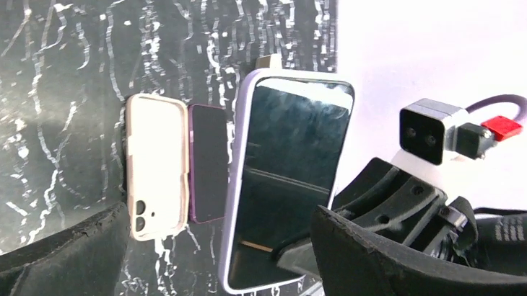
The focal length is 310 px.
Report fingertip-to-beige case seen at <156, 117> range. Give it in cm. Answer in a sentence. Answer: The Euclidean distance from the gripper fingertips to the beige case is 21.7 centimeters.
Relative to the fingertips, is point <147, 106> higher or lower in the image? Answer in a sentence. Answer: Point <147, 106> is higher in the image.
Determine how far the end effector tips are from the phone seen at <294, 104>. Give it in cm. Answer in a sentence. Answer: The straight-line distance between the gripper tips and the phone seen at <294, 104> is 7.3 centimeters.
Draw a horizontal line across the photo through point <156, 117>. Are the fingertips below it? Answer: Yes.
